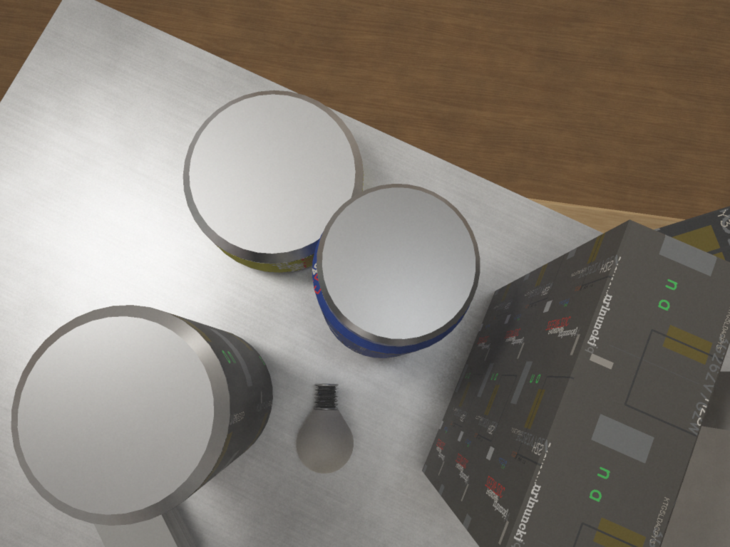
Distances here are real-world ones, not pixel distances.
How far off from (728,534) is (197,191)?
0.957 feet

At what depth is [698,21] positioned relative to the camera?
3.776 ft

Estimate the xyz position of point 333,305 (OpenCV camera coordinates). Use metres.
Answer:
(-0.011, 0.011, 0.206)

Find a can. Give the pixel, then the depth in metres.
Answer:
(270, 177), 0.287 metres

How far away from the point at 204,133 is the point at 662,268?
20.9 centimetres

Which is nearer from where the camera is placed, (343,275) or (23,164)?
(343,275)

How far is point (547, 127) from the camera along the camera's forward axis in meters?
1.109

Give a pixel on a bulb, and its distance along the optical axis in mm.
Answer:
(325, 434), 279 mm

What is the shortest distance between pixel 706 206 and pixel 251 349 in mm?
1052

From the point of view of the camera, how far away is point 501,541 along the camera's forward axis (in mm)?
157

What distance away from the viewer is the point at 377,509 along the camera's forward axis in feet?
0.982

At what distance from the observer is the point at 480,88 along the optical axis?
1.117 metres

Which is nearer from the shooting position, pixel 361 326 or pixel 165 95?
pixel 361 326

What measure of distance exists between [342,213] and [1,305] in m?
0.203

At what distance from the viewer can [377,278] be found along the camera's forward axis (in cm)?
20.8

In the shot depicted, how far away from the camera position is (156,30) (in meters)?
0.334

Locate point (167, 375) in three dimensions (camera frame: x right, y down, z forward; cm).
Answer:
(-6.0, 3.1, 18.7)

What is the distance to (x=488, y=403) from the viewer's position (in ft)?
0.756

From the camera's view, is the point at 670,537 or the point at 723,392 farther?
the point at 670,537
